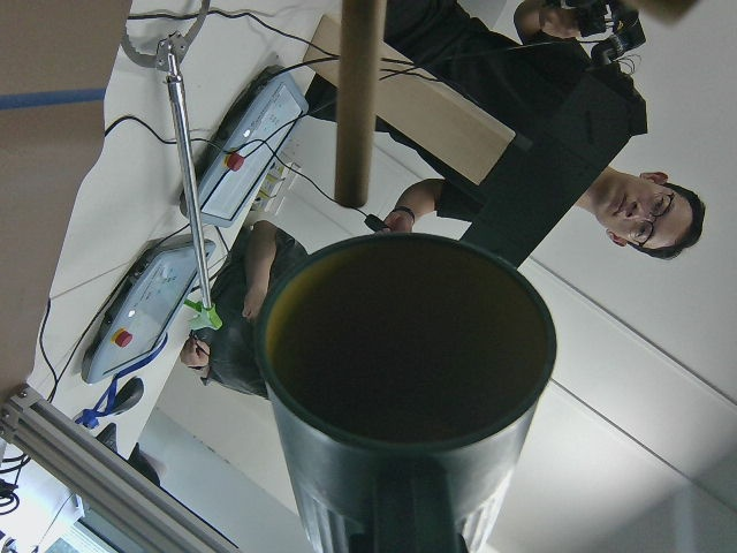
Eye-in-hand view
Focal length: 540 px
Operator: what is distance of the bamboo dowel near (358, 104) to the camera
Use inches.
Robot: ~5.0 in
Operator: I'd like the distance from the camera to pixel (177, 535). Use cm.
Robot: ~57.0 cm
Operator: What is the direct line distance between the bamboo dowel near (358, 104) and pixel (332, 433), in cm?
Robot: ~7.5 cm
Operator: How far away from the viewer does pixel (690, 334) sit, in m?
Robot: ~2.237 m
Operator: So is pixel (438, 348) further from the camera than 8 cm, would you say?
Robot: yes
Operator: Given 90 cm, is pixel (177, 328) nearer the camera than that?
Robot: no
